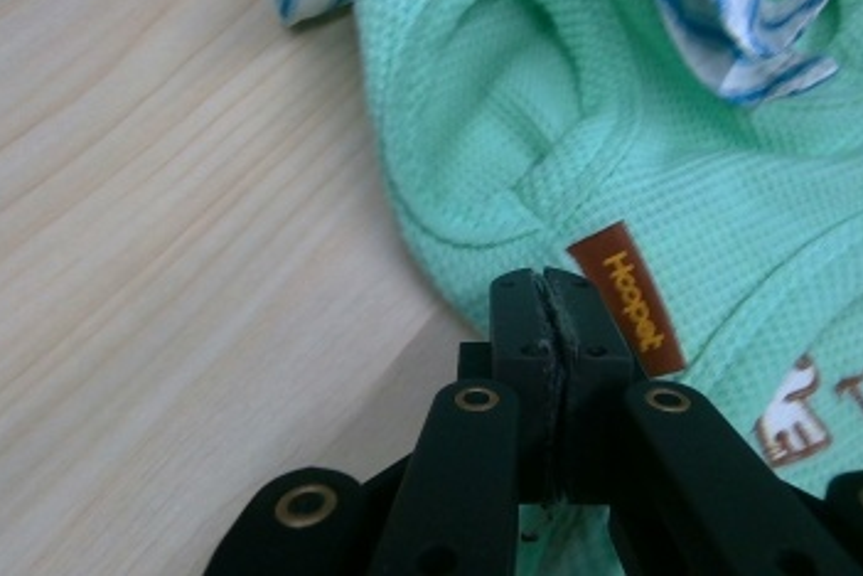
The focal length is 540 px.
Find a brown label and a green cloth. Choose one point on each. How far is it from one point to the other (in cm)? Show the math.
Brown label: at (606, 254), depth: about 9.9 cm
Green cloth: at (815, 208), depth: about 11.1 cm
Gap in the image plane: about 4.7 cm
Depth gap = 11.1 - 9.9 = 1.2 cm
Total distance = sqrt(gap in the image plane^2 + depth gap^2) = sqrt(4.7^2 + 1.2^2) = 4.9 cm
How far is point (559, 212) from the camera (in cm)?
10.4
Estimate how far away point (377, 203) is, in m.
0.128
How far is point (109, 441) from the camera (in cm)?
10.6
